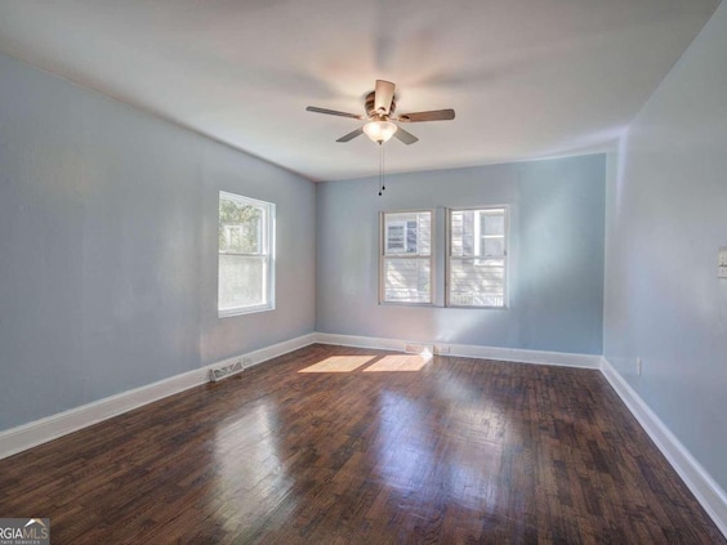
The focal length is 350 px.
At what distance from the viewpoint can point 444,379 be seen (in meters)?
3.81

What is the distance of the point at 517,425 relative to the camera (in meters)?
2.68

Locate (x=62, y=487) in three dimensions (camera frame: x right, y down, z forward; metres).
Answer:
(-1.68, 1.21, 2.04)

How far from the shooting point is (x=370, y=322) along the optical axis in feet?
17.5

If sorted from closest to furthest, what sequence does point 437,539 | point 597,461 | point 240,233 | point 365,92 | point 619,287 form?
point 437,539 → point 597,461 → point 365,92 → point 619,287 → point 240,233

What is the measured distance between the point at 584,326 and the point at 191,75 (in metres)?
4.72

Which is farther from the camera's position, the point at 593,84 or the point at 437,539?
the point at 593,84

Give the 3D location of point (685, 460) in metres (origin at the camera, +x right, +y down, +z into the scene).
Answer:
(1.90, 1.11, 1.94)

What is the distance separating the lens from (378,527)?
165cm

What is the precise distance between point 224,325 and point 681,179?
4255mm

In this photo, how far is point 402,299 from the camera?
520 centimetres

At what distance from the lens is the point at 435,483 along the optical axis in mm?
1974

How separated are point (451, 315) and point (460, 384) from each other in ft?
4.39

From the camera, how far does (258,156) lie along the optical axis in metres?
4.40

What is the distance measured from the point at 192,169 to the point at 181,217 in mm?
521

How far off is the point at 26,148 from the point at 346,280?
3773 mm

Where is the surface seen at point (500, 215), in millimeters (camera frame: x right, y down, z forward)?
(1868, -769, 4600)

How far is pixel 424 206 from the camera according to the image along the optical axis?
4954 millimetres

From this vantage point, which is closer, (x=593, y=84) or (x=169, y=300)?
(x=593, y=84)

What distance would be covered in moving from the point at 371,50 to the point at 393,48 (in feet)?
0.45

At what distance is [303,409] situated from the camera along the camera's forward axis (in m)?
3.08

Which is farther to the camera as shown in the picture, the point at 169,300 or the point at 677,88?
the point at 169,300

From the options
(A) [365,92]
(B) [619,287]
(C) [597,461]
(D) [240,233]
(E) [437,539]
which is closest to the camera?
(E) [437,539]
